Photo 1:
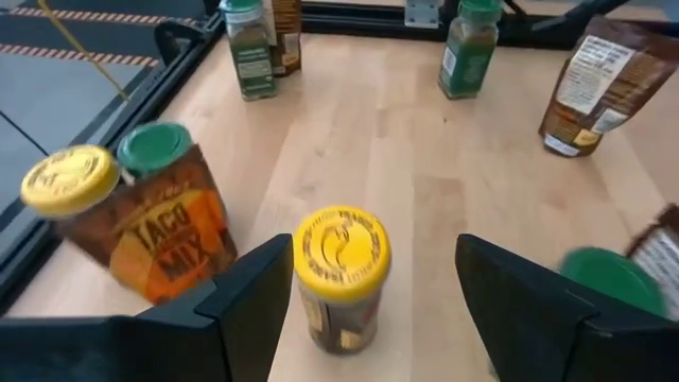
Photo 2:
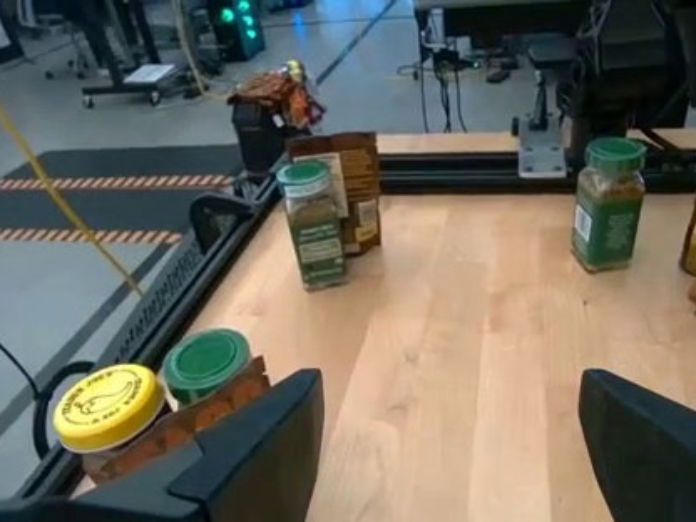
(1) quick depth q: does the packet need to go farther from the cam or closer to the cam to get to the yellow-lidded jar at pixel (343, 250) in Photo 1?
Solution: closer
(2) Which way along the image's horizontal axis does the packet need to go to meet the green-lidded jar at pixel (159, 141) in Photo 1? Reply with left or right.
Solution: left
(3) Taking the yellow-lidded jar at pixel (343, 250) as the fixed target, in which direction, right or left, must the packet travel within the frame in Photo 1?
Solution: left
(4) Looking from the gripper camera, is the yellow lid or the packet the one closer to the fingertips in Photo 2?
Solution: yellow lid
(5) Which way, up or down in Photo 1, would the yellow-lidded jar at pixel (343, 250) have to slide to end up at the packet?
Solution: up
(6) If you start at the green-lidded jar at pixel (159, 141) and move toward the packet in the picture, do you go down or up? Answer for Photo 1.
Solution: up
